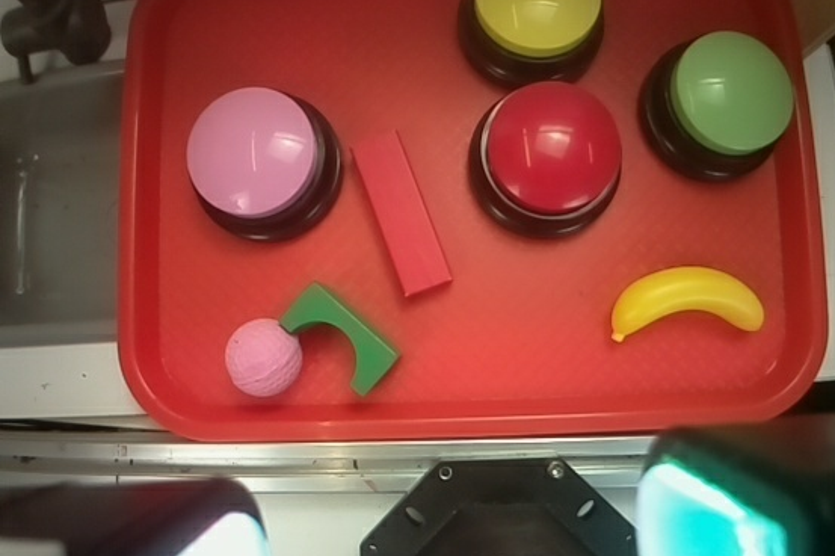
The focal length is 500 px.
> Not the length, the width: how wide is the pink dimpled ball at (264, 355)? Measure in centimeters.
~3.8cm
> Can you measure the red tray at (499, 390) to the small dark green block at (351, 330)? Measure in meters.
~0.090m
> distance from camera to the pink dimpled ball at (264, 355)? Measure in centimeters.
~25.1cm
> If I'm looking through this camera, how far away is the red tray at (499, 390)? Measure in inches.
~11.2in
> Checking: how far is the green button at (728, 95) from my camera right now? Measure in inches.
~10.4in
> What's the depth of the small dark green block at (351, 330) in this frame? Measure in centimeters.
~25.8cm
